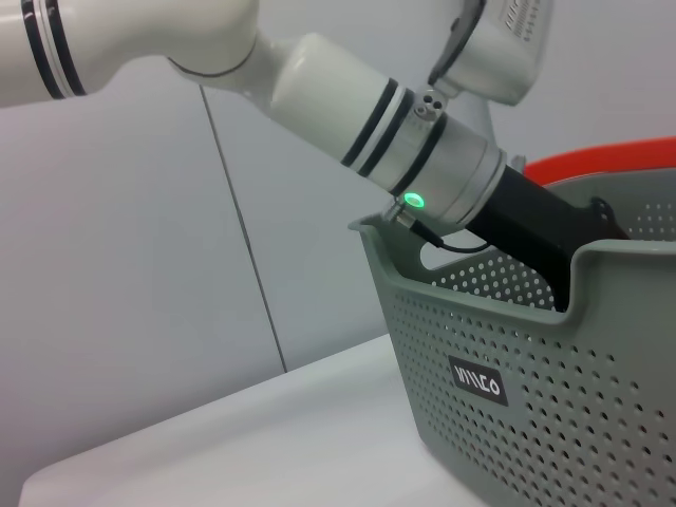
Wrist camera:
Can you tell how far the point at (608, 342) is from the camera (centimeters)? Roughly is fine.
27 cm.
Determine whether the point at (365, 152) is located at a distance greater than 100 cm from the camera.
Nope.
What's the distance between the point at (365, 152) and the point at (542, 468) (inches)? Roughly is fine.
8 in.
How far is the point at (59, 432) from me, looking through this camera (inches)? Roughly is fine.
31 in.
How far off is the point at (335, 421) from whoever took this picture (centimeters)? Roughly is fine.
64 cm.
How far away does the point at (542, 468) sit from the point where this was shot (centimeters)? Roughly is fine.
35 cm.
